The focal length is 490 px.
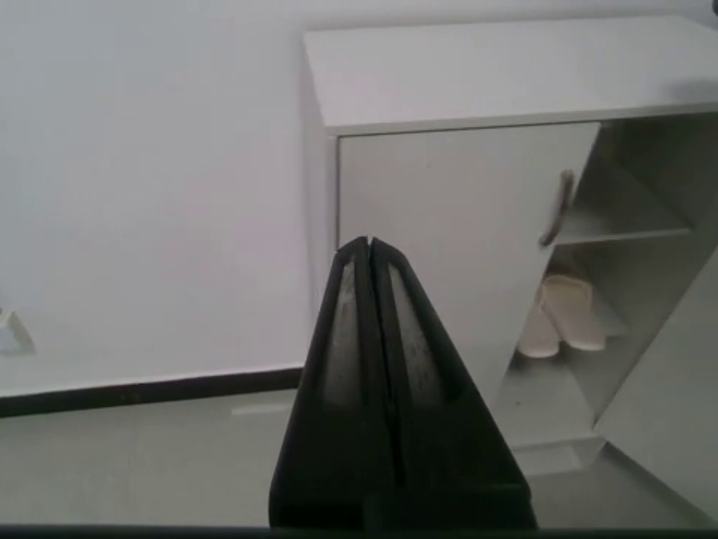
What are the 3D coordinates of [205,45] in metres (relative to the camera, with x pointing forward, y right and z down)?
(0.617, -0.196, -0.285)

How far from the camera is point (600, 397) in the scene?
0.912 meters

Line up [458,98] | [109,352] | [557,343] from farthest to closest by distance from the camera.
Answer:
1. [109,352]
2. [557,343]
3. [458,98]

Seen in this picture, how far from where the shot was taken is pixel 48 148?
66.2 cm

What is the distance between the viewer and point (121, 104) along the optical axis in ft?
2.105

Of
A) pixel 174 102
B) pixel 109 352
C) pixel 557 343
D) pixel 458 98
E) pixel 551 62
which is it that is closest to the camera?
pixel 458 98

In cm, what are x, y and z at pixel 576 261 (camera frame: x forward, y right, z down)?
(94.3, 40.4, -1.5)

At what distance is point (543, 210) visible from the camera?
517 mm

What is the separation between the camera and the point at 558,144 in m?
0.465

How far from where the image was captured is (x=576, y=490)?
3.290ft

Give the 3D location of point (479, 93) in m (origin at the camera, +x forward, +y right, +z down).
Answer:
(0.464, 0.111, -0.163)

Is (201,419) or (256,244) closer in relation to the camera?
(256,244)

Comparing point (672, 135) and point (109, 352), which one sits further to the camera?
point (109, 352)

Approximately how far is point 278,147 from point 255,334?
1.365 ft

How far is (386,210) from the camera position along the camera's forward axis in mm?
473

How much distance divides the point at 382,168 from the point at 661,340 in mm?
550

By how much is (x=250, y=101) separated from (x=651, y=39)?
50.3 cm

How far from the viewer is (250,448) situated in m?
1.006

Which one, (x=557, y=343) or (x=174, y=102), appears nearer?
(x=174, y=102)

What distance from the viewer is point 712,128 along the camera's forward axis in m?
0.647

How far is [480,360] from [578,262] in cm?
37.8

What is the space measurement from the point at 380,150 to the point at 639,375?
2.017 ft

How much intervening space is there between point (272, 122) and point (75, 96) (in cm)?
26.0
